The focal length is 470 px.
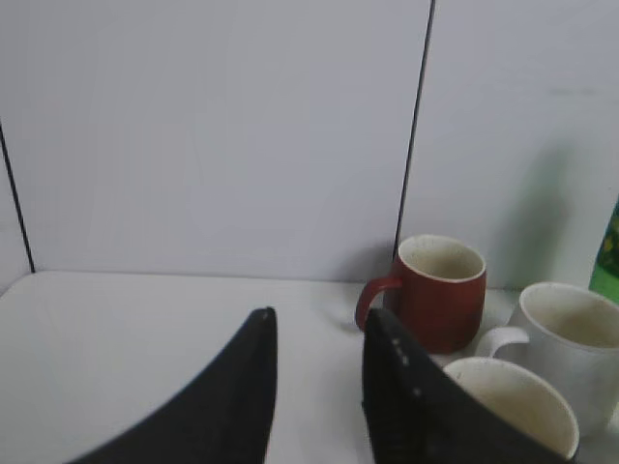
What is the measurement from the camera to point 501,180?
485 millimetres

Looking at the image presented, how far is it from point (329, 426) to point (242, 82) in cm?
30.3

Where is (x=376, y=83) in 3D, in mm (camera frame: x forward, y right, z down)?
(442, 62, -123)

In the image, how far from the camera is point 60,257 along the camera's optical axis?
51.7 centimetres

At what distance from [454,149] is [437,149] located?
0.02 meters

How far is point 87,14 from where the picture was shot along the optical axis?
0.41 meters

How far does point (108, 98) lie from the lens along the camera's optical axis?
0.45m

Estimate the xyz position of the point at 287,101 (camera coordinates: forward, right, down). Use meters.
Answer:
(0.448, -0.020, -0.108)

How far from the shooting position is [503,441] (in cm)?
6.6

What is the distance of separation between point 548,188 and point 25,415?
505 millimetres

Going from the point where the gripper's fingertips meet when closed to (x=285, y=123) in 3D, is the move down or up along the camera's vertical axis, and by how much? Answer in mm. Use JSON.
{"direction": "up", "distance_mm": 121}

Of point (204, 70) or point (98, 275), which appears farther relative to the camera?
point (98, 275)

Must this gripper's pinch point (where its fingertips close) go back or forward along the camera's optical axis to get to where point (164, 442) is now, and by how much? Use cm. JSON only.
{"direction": "back", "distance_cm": 5.6}

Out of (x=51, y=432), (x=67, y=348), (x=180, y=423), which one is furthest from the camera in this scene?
(x=67, y=348)

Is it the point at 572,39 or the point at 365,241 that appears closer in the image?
the point at 572,39

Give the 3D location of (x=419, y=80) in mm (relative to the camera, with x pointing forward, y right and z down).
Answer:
(441, 101, -125)

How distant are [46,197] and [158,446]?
49.3 centimetres

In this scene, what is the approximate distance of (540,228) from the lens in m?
0.51

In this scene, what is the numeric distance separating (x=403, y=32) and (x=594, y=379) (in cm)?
31.4

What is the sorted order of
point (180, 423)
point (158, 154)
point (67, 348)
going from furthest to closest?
point (158, 154), point (67, 348), point (180, 423)

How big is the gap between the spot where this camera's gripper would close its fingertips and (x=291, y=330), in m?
0.34

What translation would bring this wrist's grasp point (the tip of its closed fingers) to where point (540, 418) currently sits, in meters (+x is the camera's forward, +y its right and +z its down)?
(0.180, 0.142, 0.095)

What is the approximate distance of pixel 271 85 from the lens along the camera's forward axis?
44.2cm

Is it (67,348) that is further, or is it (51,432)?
(67,348)

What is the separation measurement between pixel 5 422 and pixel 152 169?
0.24 meters

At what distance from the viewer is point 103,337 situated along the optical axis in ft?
1.42

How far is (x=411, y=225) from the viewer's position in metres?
0.51
